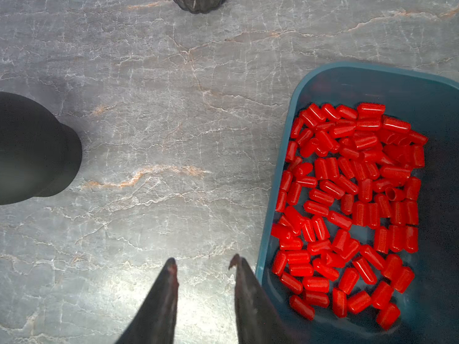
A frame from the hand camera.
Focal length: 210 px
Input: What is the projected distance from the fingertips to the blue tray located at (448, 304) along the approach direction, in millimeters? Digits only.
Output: 41
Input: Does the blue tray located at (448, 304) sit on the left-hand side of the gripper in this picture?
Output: No.
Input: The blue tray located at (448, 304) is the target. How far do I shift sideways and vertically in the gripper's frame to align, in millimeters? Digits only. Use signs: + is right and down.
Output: 202, 94
